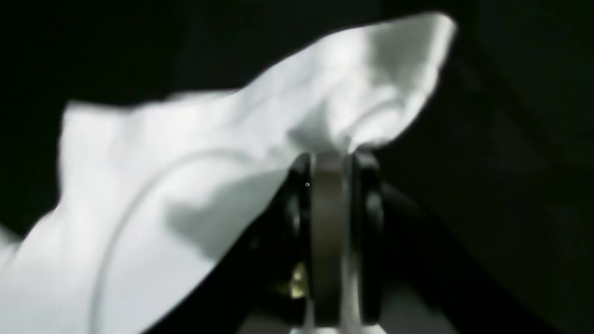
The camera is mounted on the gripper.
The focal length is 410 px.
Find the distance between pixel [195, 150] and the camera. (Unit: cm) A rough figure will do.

16 cm.

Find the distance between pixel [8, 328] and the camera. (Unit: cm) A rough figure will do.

17 cm.

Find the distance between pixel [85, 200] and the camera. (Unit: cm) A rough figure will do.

17 cm.

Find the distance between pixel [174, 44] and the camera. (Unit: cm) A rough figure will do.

19 cm.

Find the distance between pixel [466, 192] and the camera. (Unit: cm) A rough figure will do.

18 cm.

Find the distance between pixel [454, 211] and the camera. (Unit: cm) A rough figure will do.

18 cm.

